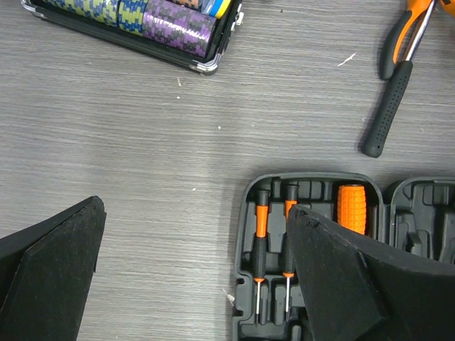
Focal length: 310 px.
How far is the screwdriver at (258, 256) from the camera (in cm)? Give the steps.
Physical size ≈ 13.6 cm
Endpoints: (256, 322), (262, 190)
Size in pixels = sqrt((262 - 256)^2 + (322 - 190)^2) = 132 px
Distance = focal length * physical size / size in pixels = 310 * 13.6 / 132 = 31.9 cm
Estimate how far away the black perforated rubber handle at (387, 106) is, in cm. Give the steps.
Physical size ≈ 10.8 cm
Endpoints: (369, 155), (405, 61)
Size in pixels = sqrt((405 - 369)^2 + (155 - 61)^2) = 101 px
Distance = focal length * physical size / size in pixels = 310 * 10.8 / 101 = 33.1 cm
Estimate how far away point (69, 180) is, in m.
0.34
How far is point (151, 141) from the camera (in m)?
0.34
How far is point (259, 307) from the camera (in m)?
0.31
